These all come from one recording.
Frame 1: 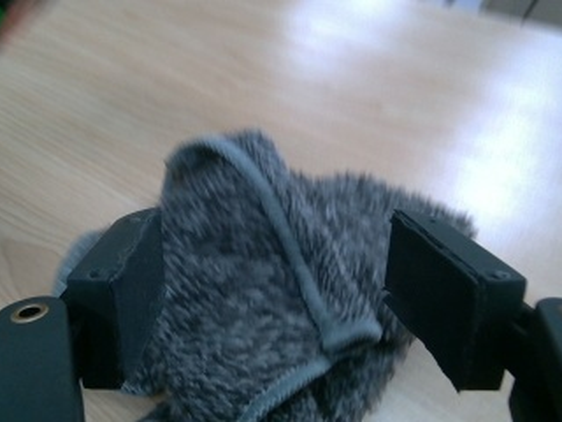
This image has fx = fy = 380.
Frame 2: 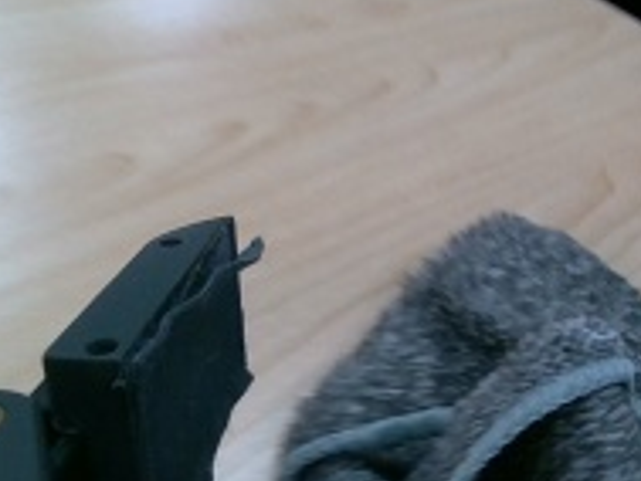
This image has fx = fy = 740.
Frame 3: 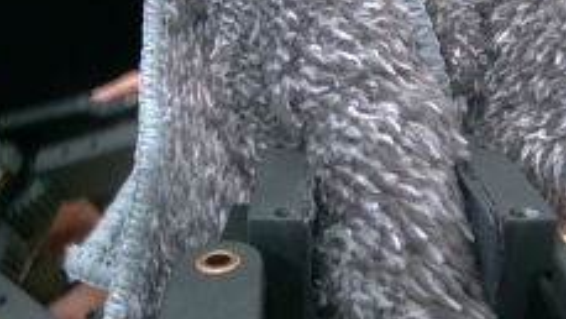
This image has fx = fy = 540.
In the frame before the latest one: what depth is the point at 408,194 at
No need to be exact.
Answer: 28 cm
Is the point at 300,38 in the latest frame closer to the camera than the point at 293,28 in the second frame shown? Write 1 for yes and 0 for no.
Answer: 1
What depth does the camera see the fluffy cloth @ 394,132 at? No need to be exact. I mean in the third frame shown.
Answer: 9 cm
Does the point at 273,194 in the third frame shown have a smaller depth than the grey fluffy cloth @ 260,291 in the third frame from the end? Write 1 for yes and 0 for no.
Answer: 1
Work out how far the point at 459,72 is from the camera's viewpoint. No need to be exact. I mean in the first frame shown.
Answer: 32 cm
